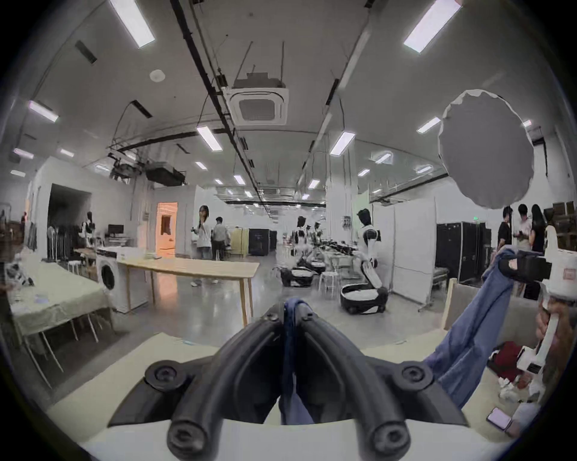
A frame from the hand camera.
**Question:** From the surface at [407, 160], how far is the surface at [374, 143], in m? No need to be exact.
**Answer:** 2.3 m.

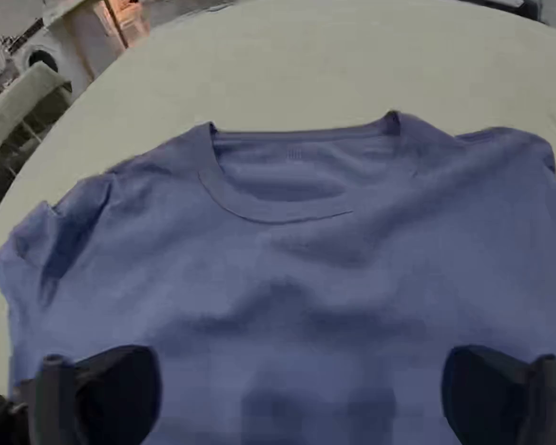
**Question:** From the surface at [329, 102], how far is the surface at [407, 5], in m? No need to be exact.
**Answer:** 0.4 m.

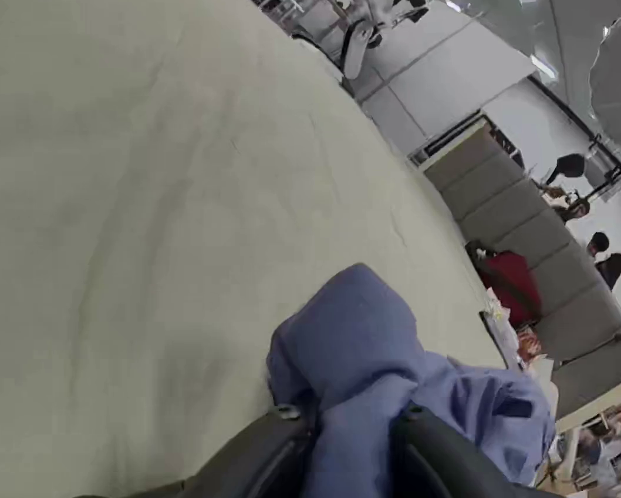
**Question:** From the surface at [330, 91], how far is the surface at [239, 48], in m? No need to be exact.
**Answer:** 0.4 m.

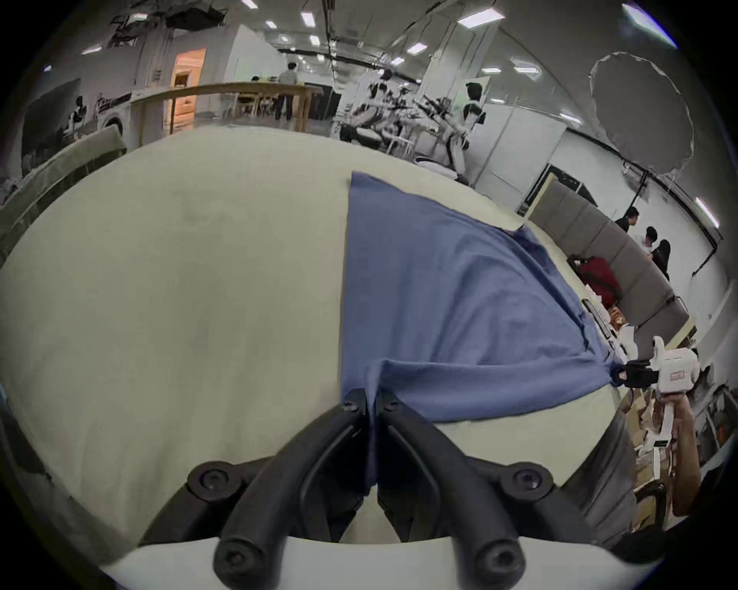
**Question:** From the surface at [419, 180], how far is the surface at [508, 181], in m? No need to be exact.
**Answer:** 2.8 m.

